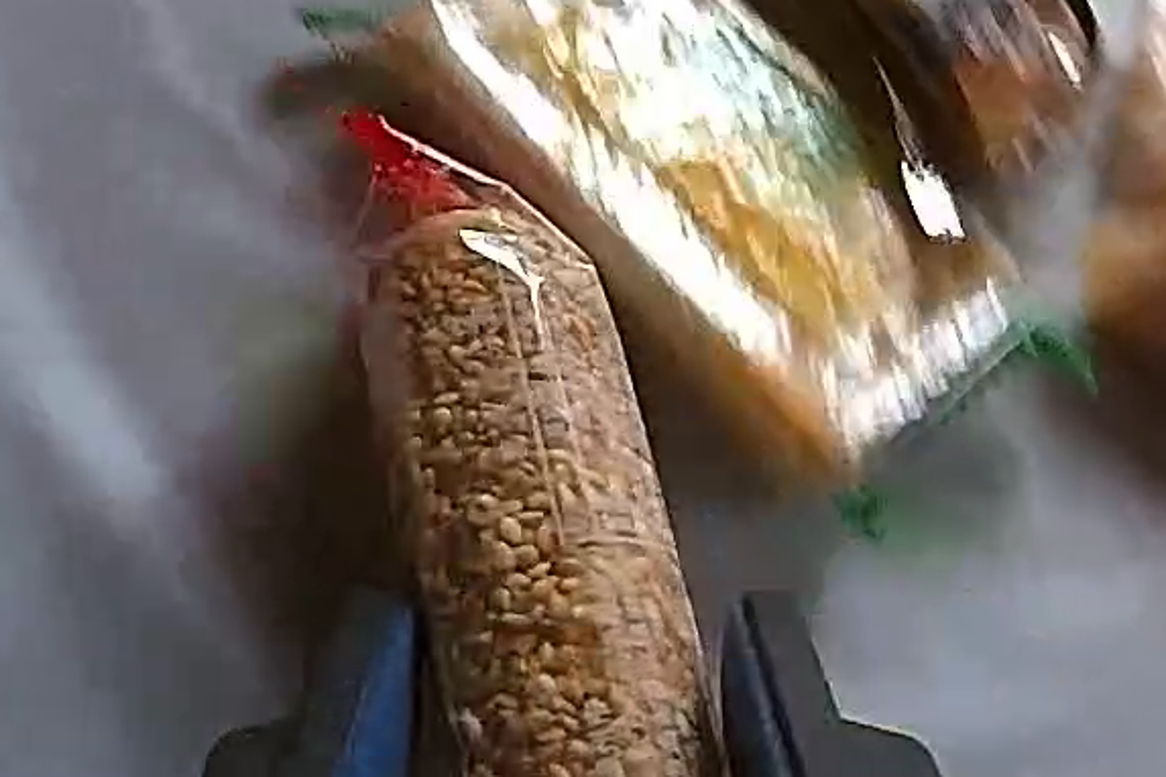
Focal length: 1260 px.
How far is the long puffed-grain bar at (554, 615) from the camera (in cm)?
11.7
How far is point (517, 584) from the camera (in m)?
0.112
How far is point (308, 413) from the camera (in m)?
0.156
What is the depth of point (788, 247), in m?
0.162
